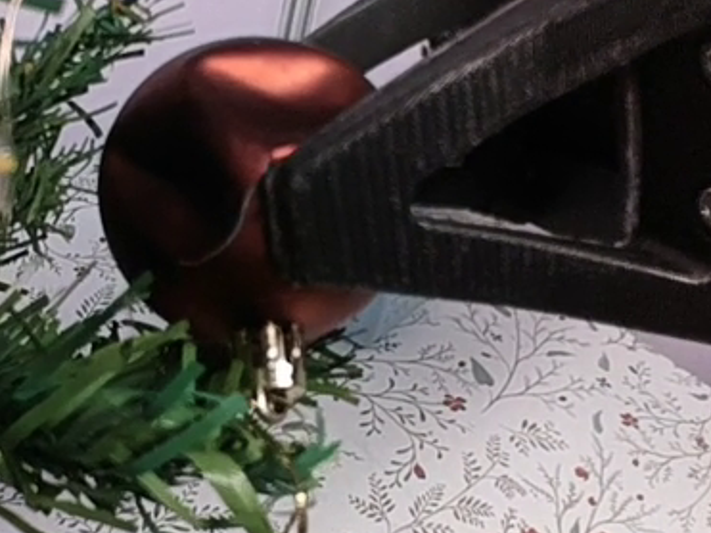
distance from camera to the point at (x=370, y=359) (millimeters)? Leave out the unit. 468
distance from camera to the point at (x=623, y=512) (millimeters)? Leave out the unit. 398
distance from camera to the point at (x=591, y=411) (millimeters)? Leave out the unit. 490
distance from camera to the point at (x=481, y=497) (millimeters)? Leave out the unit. 379
